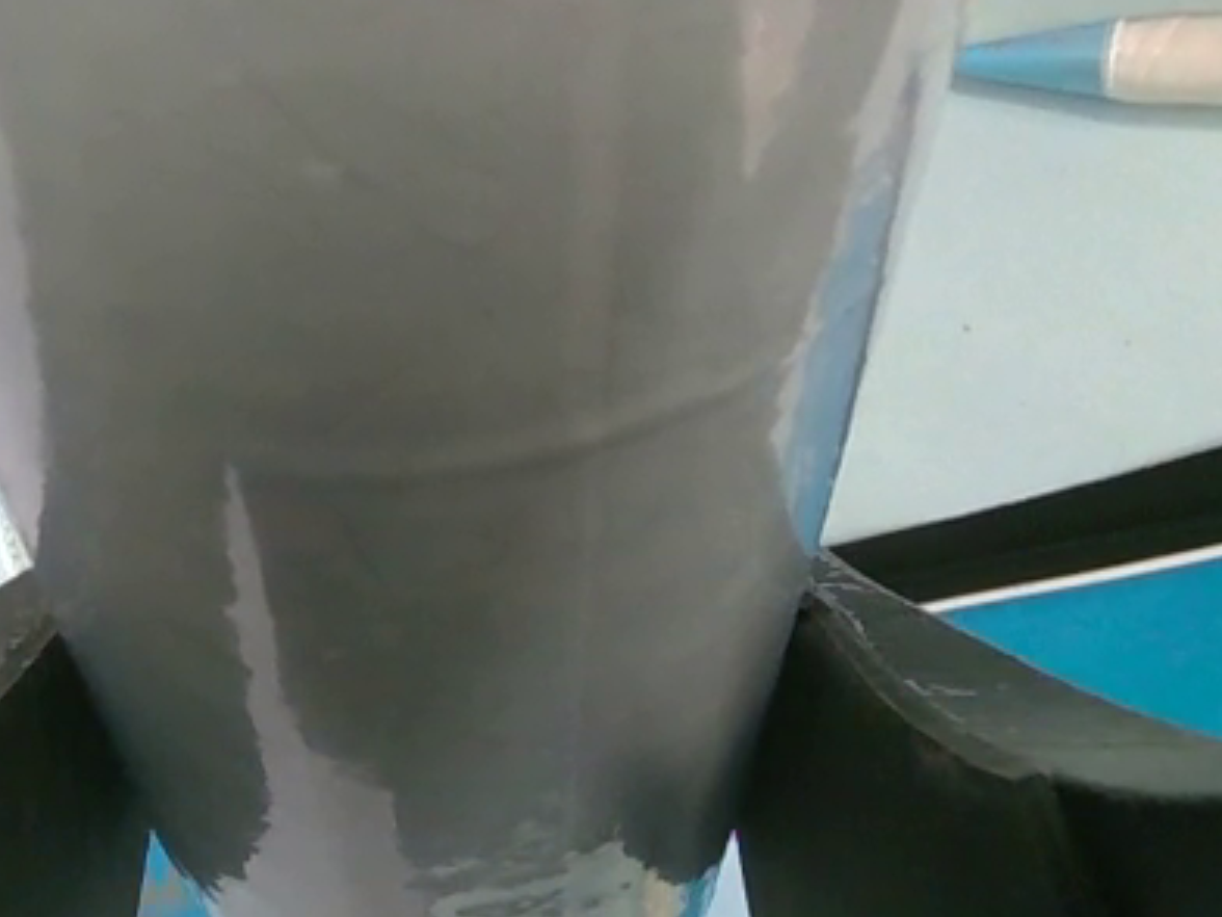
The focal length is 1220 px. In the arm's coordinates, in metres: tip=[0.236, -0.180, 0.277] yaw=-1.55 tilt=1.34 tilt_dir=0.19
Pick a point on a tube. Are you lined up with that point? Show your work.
Tube: at (381, 42)
Spot straight below the gripper: (995, 717)
Error right in the picture ≈ 0.057 m, after correcting for the viewing angle (in raw pixels, the point is left of the landing spot)
Error up in the picture ≈ -0.009 m, after correcting for the viewing angle (in raw pixels, the point is above the landing spot)
Picture right, in the arm's axes = (cos(yaw), sin(yaw)) = (cos(-1.55), sin(-1.55)) = (0.021, -1.000)
Picture up, in the arm's axes = (-sin(yaw), cos(yaw)) = (1.000, 0.021)
Move = error right * picture right + error up * picture up = 0.057 * (0.021, -1.000) + (-0.009) * (1.000, 0.021) = (-0.008, -0.057) m
Target = tip + move = (0.236, -0.180) + (-0.008, -0.057) = (0.228, -0.237) m
Length of the move = sqrt((-0.008)^2 + (-0.057)^2) = 0.058 m
Lined up (within 0.02 m)? 0.058 >= 0.02, so no
